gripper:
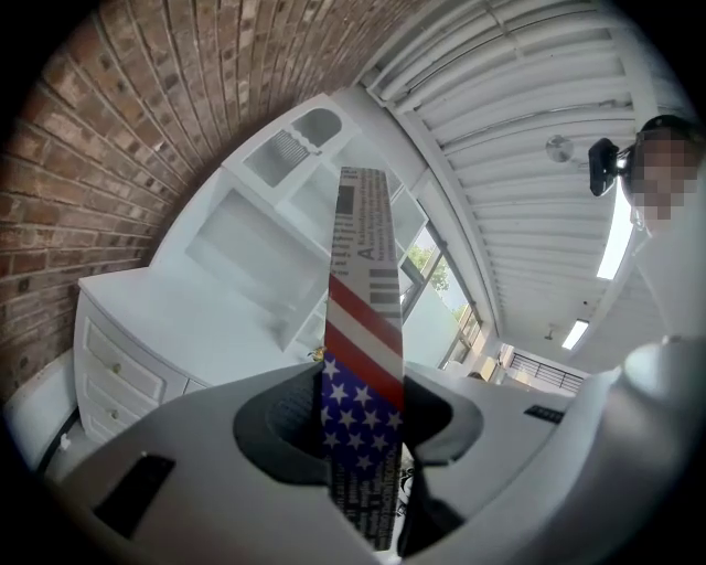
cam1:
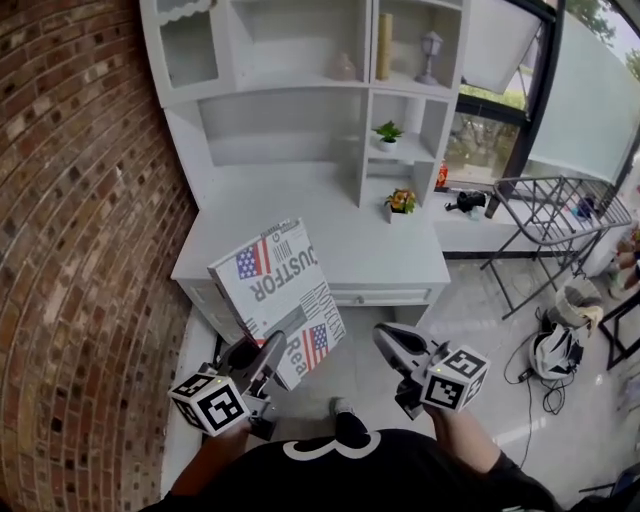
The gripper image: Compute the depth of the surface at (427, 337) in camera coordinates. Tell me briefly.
Around 2388 millimetres.

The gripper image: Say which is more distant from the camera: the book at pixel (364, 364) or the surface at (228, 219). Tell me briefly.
The surface at (228, 219), I'd say.

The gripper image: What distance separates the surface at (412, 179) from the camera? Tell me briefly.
Estimated at 1371 millimetres.

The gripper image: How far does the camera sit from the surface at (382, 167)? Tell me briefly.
About 861 millimetres.

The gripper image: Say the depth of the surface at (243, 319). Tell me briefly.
It's 752 millimetres away.

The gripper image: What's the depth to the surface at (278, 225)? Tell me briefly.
I'd estimate 879 millimetres.

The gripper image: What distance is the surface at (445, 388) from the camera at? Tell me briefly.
64 millimetres, roughly.

